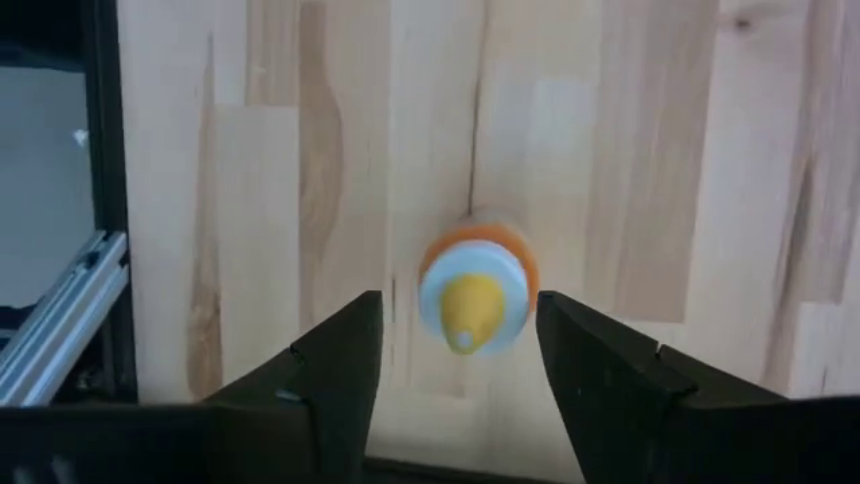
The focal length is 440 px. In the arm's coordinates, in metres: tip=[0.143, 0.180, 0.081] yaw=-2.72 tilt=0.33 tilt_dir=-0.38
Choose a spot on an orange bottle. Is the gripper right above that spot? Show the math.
Orange bottle: pixel (473, 299)
Spot straight below the gripper: (470, 314)
Gap right in the picture ≈ 0.002 m
Gap up in the picture ≈ 0.008 m
Picture right, in the arm's axes = (cos(yaw), sin(yaw)) = (cos(-2.72), sin(-2.72)) = (-0.912, -0.409)
Picture up, in the arm's axes = (-sin(yaw), cos(yaw)) = (0.409, -0.912)
Move = gap right × picture right + gap up × picture up = 0.002 × (-0.912, -0.409) + 0.008 × (0.409, -0.912) = (0.001, -0.008) m
Target = tip + move = (0.143, 0.180) + (0.001, -0.008) = (0.144, 0.172) m
Distance to move = √(0.001² + (-0.008)²) = 0.008 m
Lined up (within 0.02 m)? 0.008 < 0.02, so yes
